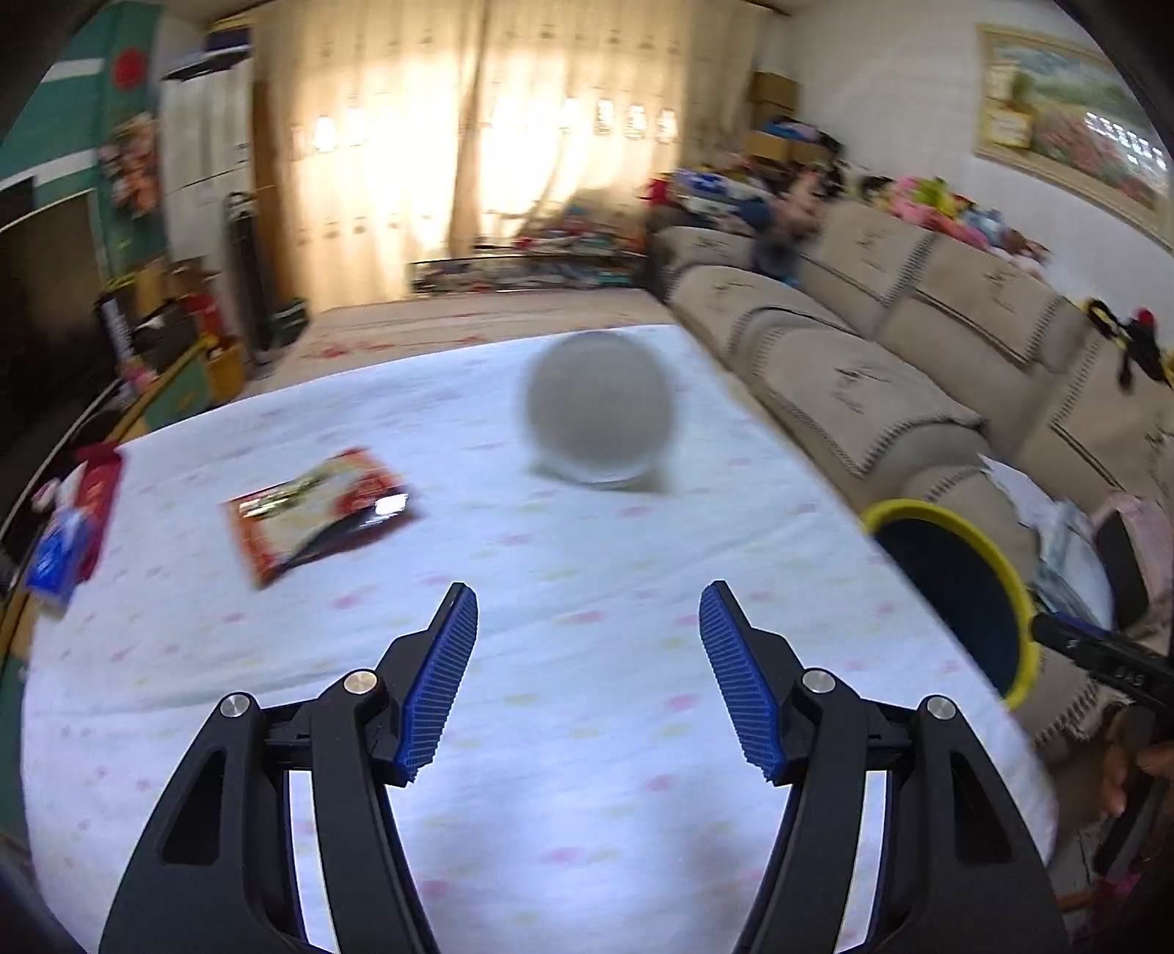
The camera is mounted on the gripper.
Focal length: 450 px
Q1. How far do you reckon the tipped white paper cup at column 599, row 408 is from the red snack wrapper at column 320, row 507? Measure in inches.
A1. ~6.9 inches

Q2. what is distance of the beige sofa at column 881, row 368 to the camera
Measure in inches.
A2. ~41.7 inches

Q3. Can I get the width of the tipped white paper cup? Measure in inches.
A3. ~3.5 inches

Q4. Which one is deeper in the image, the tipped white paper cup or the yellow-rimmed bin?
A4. the yellow-rimmed bin

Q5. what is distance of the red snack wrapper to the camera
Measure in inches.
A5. ~9.2 inches

